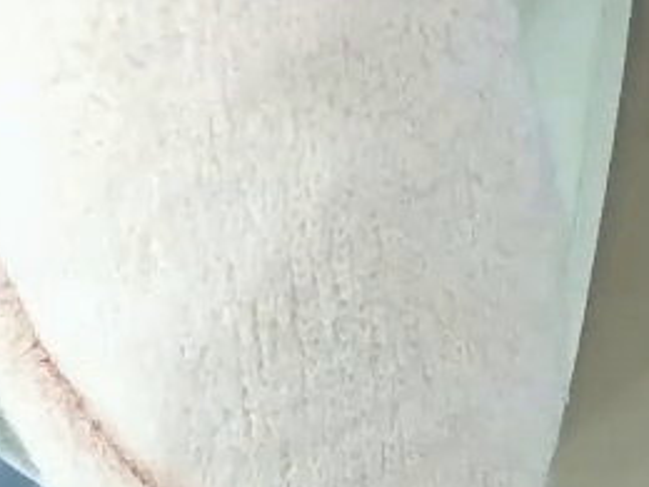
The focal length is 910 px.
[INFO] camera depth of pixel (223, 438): 8.6cm
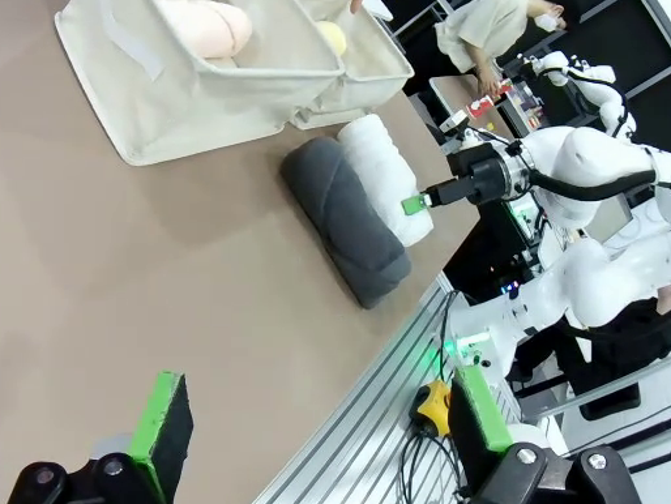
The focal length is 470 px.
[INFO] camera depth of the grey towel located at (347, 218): 56.6cm
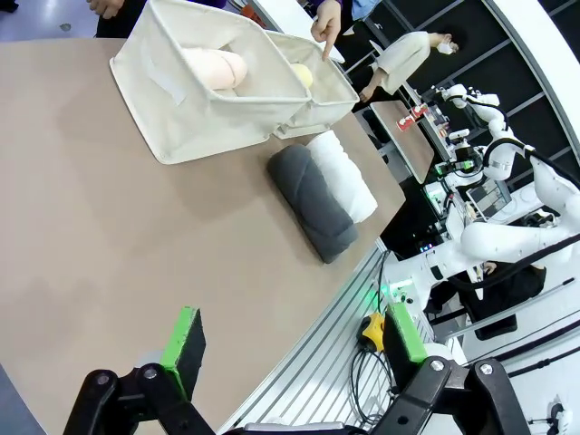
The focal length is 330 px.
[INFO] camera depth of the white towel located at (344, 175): 68.4cm
